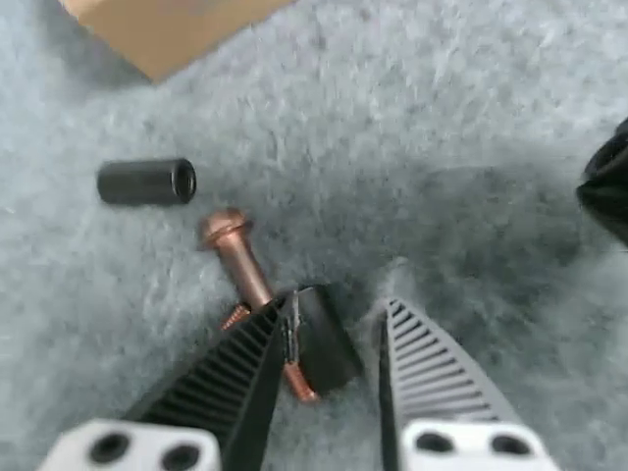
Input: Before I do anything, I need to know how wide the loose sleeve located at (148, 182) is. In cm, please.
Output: Approximately 1.7 centimeters.
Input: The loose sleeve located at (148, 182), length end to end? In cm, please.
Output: I'd say 3.7 centimeters.
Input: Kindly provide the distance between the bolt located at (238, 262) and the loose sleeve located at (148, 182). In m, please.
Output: It's about 0.046 meters.
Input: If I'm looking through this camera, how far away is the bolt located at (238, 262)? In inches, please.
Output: The camera is 6.3 inches from the bolt located at (238, 262).
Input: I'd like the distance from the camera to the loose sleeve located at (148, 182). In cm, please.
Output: About 16.7 centimeters.
